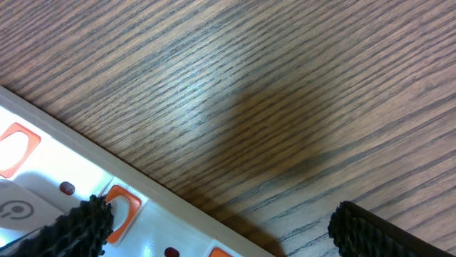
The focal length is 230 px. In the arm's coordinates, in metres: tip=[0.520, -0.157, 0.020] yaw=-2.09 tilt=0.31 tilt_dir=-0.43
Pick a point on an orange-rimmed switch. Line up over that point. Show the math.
Orange-rimmed switch: pixel (16, 128)
Where the gripper would land: (227, 188)
Offset right in the picture ≈ -0.095 m
Offset up in the picture ≈ 0.032 m
Picture right, in the arm's axes = (cos(yaw), sin(yaw)) = (cos(-2.09), sin(-2.09)) = (-0.496, -0.868)
Picture up, in the arm's axes = (-sin(yaw), cos(yaw)) = (0.868, -0.496)
Move = offset right × picture right + offset up × picture up = -0.095 × (-0.496, -0.868) + 0.032 × (0.868, -0.496) = (0.075, 0.067) m
Goal = tip + move = (0.520, -0.157) + (0.075, 0.067) = (0.595, -0.090) m
Distance to move = √(0.075² + 0.067²) = 0.101 m
Lined up before moving (within 0.02 m)? 0.101 ≥ 0.02, so no
